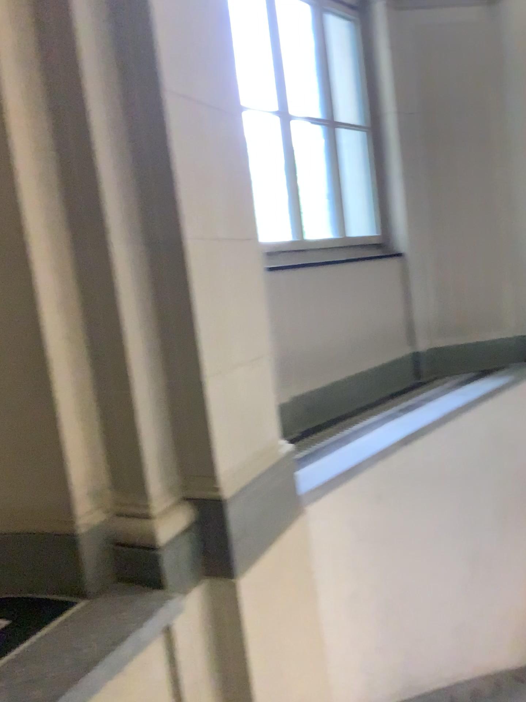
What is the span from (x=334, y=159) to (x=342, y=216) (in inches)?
17.2

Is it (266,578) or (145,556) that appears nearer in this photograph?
(145,556)

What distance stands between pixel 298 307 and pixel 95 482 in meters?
2.16

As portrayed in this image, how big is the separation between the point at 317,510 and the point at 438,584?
5.22 feet

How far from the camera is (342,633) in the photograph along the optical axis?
306cm

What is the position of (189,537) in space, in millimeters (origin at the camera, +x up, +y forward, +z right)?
(-704, 2191, -280)

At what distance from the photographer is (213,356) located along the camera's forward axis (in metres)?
2.25

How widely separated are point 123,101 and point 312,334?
7.55 ft

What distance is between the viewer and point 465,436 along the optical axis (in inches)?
166

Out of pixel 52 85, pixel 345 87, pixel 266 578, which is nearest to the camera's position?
pixel 52 85

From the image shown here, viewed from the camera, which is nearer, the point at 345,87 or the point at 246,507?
the point at 246,507

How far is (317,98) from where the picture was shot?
4355 millimetres

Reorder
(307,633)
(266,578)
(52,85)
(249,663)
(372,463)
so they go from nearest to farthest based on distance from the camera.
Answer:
(52,85), (249,663), (266,578), (307,633), (372,463)

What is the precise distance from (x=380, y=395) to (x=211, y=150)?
8.80 feet

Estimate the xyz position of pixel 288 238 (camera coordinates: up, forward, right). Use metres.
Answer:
(0.76, 4.04, 0.16)

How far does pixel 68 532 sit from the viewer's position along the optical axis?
2033 mm

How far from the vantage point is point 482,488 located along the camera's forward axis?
14.5 feet

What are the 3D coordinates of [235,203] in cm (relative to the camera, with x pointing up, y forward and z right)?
(61, 244, -12)

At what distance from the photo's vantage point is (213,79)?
2.35 meters

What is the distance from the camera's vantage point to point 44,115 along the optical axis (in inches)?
79.1

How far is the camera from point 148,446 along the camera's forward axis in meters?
2.12

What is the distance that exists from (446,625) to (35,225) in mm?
3699

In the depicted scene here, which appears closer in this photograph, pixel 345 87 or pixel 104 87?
pixel 104 87
